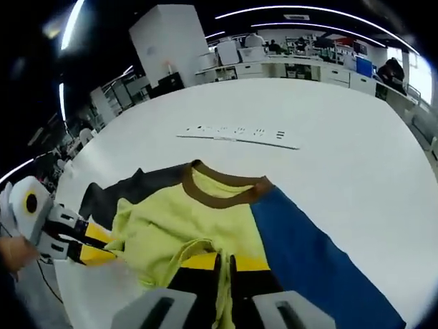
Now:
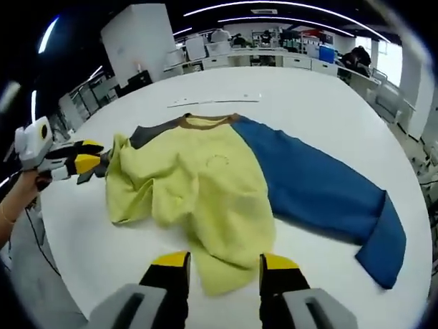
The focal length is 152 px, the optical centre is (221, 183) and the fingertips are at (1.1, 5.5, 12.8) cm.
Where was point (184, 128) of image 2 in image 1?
[186, 193]
